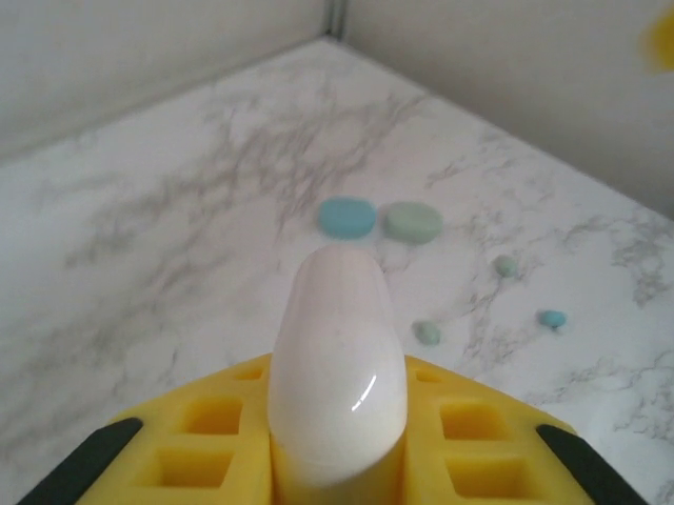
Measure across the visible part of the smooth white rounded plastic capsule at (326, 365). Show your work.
Actual span ~ 2.2 cm
Edge pixels: (271, 365), (404, 365)
Apparent span = 404 - 271 = 133 px
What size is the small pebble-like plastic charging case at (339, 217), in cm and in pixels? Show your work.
Actual span ~ 6.0 cm
Edge pixels: (317, 217), (375, 217)
Apparent span = 375 - 317 = 58 px
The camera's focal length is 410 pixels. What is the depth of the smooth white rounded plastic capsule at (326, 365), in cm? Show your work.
Distance from the camera = focal length * actual span / apparent span = 410 * 2.2 / 133 = 6.8 cm
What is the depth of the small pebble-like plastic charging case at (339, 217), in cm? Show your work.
Distance from the camera = focal length * actual span / apparent span = 410 * 6.0 / 58 = 42.4 cm
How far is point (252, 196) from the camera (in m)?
0.46
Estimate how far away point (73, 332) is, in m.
0.33
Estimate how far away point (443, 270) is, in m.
0.42
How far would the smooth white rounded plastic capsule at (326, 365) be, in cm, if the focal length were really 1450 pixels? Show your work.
Distance from the camera = focal length * actual span / apparent span = 1450 * 2.2 / 133 = 24.0 cm
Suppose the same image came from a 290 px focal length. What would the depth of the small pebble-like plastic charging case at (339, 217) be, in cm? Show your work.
Distance from the camera = focal length * actual span / apparent span = 290 * 6.0 / 58 = 30.0 cm
